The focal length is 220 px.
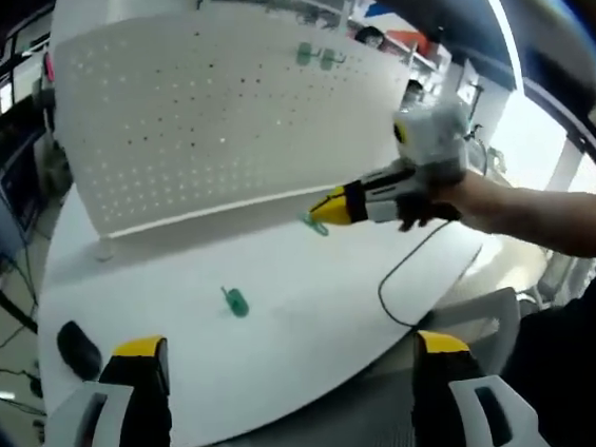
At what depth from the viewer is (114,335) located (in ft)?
0.692

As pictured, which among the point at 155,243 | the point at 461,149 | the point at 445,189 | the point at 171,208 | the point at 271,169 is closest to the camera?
the point at 461,149

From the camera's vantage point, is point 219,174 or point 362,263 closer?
point 219,174

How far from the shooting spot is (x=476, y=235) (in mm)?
602

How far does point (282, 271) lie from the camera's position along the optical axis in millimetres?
365

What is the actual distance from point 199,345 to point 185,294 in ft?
0.274

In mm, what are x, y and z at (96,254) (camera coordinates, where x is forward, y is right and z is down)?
(291, -376, 53)

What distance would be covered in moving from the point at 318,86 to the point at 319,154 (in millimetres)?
158

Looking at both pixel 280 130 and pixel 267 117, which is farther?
pixel 280 130

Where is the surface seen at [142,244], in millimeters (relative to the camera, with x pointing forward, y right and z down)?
(339, -283, 35)

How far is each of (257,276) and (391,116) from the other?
517 millimetres

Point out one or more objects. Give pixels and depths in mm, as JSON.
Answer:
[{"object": "pegboard", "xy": [200, 113], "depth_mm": 292}]

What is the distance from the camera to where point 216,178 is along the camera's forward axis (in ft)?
1.277

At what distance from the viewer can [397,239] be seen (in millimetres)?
487

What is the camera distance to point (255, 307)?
309 millimetres

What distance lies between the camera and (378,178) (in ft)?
0.783

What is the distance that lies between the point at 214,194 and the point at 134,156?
0.176m

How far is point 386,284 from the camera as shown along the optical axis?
0.387 m
